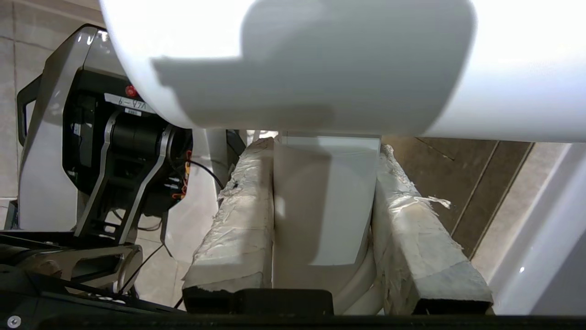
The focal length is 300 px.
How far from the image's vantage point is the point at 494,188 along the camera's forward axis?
0.432 metres

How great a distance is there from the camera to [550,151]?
0.390m

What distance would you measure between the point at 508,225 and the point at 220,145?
62.8 centimetres

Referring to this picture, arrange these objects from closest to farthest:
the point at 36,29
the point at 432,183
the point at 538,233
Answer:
the point at 538,233, the point at 432,183, the point at 36,29

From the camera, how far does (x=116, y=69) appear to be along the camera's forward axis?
2.128 feet

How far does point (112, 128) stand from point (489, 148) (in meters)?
0.817

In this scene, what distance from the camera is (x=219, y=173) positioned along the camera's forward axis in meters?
0.786

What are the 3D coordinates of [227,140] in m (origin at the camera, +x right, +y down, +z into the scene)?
(-0.175, -0.063, 0.763)

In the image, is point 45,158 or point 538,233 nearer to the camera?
point 538,233

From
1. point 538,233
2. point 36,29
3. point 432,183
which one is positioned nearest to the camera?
point 538,233

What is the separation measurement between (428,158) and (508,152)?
210 mm

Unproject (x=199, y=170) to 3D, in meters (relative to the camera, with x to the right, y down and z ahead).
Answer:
(-0.248, 0.015, 0.764)

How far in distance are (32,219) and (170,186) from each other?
0.349m

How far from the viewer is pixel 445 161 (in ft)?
1.856

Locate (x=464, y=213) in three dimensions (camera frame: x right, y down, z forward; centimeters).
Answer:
(28.1, 8.2, 48.3)

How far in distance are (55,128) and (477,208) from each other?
91.5 centimetres

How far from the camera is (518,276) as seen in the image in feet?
1.404

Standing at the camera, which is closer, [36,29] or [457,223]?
[457,223]

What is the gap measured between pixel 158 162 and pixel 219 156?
16.2 cm

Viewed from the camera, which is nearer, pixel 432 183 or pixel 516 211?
pixel 516 211

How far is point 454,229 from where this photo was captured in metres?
0.501

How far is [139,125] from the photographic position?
0.741 meters

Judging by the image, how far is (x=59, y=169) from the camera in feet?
2.386
